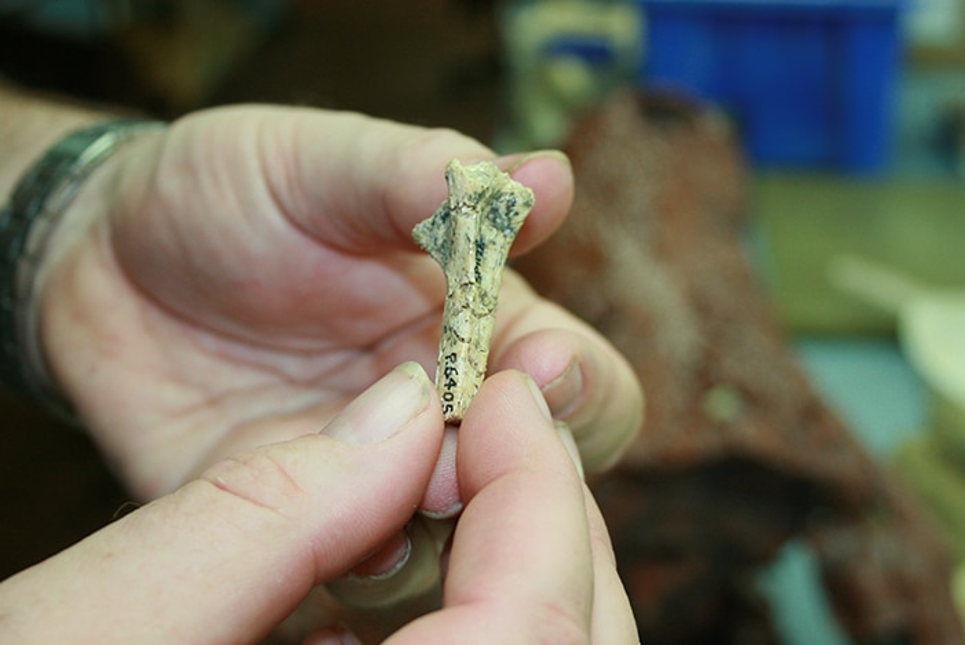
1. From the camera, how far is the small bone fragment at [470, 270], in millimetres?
264 mm.
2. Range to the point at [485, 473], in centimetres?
23.9 cm.
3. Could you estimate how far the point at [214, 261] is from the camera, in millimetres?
320 mm.
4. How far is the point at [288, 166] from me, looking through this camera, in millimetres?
307 mm.
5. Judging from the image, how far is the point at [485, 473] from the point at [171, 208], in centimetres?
11.5 cm.
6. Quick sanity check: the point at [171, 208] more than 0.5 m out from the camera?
Nope.
